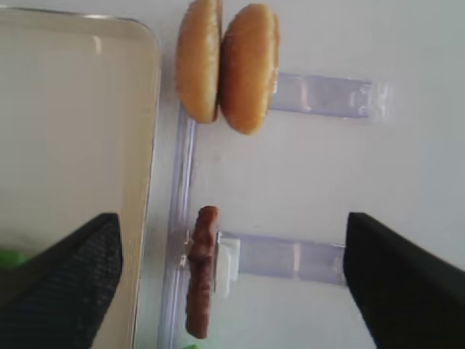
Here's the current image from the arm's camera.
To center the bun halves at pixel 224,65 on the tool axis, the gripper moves 5 millimetres to the left and 42 millimetres up.
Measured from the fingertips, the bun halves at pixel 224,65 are 143 millimetres away.
